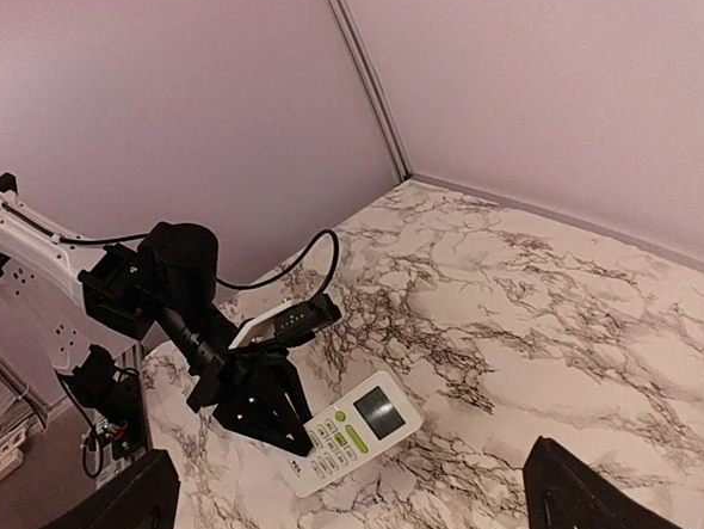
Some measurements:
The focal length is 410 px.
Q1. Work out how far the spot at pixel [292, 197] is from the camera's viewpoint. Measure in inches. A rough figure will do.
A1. 34 inches.

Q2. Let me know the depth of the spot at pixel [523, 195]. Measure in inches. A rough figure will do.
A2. 27 inches.

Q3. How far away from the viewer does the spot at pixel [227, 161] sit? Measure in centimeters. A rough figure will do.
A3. 77 centimeters.

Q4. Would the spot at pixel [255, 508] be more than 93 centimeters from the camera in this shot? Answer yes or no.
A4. No.

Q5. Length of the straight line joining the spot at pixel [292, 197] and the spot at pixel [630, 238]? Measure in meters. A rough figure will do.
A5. 0.65 meters.

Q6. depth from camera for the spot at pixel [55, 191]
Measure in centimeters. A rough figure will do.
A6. 61 centimeters.

